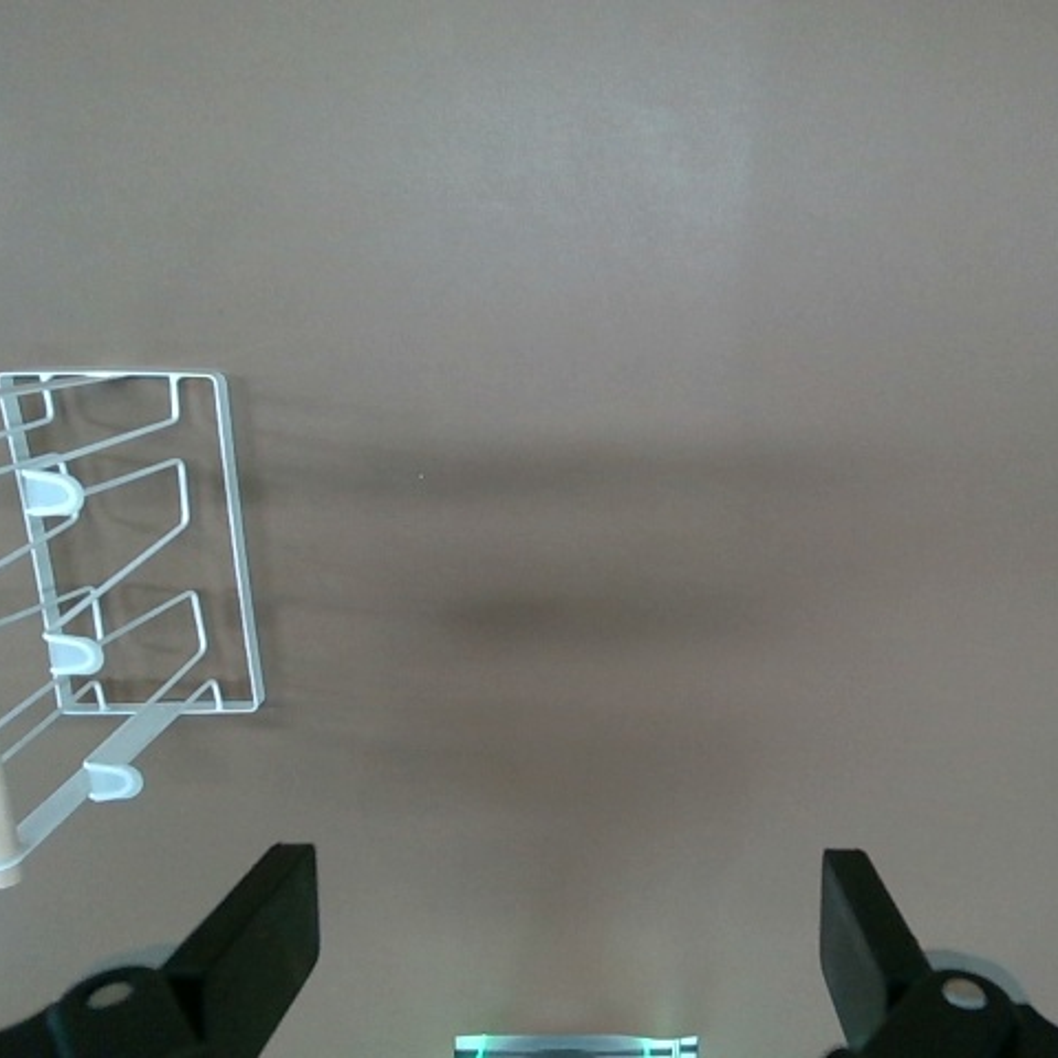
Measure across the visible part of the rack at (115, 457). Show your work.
Physical size ~ 25.4 cm
Opposite edges: (90, 371), (90, 799)
Apparent size = 799 - 371 = 428 px
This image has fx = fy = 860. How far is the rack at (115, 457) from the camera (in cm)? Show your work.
Depth = focal length * physical size / apparent size = 860 * 25.4 / 428 = 51.0 cm
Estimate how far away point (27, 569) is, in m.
0.548
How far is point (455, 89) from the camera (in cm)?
47.6
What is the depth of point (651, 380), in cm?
52.6
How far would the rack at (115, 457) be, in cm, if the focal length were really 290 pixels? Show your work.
Depth = focal length * physical size / apparent size = 290 * 25.4 / 428 = 17.2 cm
